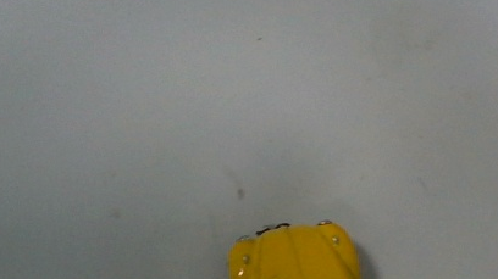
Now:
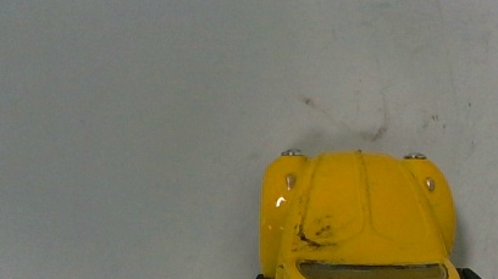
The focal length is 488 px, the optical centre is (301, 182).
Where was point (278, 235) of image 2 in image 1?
moved
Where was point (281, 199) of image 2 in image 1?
moved
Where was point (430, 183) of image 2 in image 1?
moved
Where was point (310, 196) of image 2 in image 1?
moved
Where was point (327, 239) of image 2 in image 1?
moved
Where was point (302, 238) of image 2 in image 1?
moved
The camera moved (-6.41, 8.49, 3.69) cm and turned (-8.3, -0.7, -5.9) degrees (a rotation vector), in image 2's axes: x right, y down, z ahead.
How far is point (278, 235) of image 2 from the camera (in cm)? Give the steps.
Match in image 1: it moved, so can't triangulate
Depth ≈ 10.9 cm
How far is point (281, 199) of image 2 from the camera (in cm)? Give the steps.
Match in image 1: it moved, so can't triangulate
Depth ≈ 11.1 cm
